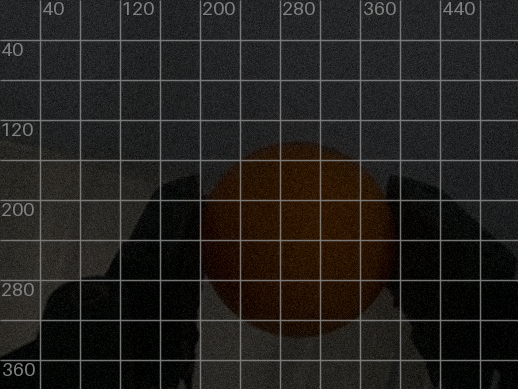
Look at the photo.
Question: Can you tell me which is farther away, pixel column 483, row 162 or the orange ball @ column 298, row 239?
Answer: Pixel column 483, row 162 is the farther one.

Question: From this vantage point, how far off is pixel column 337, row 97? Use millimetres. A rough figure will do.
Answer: Estimated at 308 millimetres.

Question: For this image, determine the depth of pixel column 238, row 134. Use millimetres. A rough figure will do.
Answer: The depth is 321 millimetres.

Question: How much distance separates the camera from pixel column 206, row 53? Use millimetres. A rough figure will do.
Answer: Depth: 322 millimetres.

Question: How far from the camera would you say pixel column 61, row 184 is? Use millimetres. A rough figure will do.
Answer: 336 millimetres or so.

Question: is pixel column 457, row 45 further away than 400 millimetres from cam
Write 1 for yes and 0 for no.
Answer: 0

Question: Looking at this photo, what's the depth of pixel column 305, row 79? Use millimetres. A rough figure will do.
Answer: It's roughly 311 millimetres from the lens.

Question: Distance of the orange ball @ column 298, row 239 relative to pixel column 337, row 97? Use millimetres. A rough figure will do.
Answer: My estimate is 246 millimetres.

